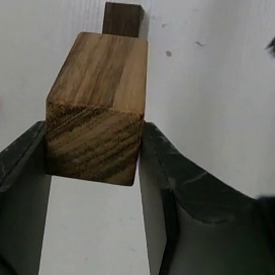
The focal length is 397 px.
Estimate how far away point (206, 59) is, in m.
0.339
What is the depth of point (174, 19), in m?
0.342
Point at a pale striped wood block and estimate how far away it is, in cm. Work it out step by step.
Location: (98, 99)
Opposite edges: (46, 100), (144, 111)
Size in the image = √((144 − 46)² + (111 − 100)²) = 99 px
Real size ≈ 3.0 cm
Distance = focal length × real size ÷ size in the image = 397 × 3.0 ÷ 99 = 12.0 cm
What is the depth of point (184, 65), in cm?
34.3
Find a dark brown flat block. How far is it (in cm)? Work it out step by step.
Location: (123, 18)
Opposite edges: (104, 17), (141, 21)
Size in the image = √((141 − 104)² + (21 − 17)²) = 37 px
Real size ≈ 3.0 cm
Distance = focal length × real size ÷ size in the image = 397 × 3.0 ÷ 37 = 32.2 cm
